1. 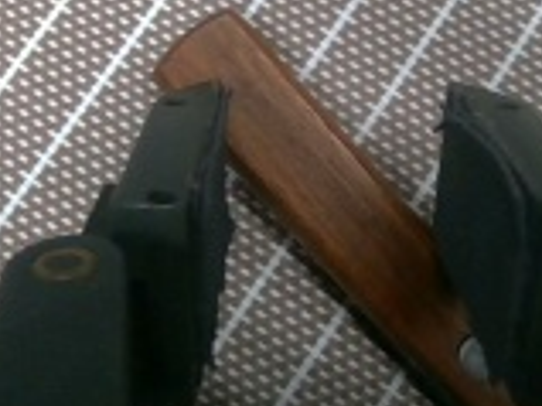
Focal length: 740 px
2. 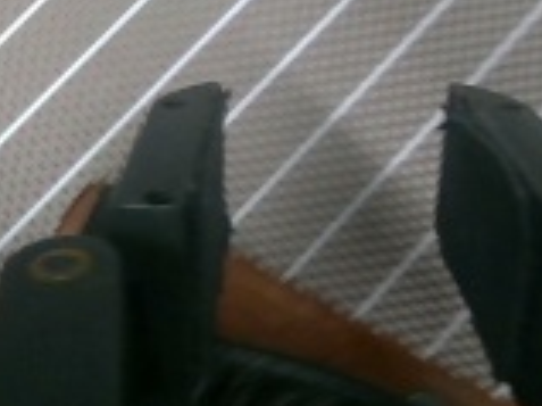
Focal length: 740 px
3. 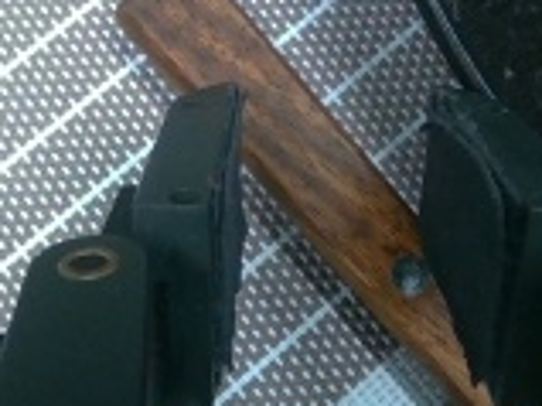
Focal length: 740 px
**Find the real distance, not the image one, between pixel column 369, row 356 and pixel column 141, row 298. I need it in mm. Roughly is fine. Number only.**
65

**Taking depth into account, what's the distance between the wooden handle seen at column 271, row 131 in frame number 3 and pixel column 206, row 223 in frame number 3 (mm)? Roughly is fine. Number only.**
32

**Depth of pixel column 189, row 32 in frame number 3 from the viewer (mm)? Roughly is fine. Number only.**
103

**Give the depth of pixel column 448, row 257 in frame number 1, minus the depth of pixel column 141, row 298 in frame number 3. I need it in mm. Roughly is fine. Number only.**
27

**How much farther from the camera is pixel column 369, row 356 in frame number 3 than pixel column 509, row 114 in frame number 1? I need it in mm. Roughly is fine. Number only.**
36

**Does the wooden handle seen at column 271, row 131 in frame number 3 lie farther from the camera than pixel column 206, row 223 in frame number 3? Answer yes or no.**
yes

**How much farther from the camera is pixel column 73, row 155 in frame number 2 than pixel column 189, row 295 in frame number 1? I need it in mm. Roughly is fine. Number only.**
51

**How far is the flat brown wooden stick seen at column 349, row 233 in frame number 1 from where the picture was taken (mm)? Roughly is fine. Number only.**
107

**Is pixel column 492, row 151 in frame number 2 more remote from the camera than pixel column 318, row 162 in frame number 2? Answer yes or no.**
no

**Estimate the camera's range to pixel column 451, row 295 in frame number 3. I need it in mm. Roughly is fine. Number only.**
91

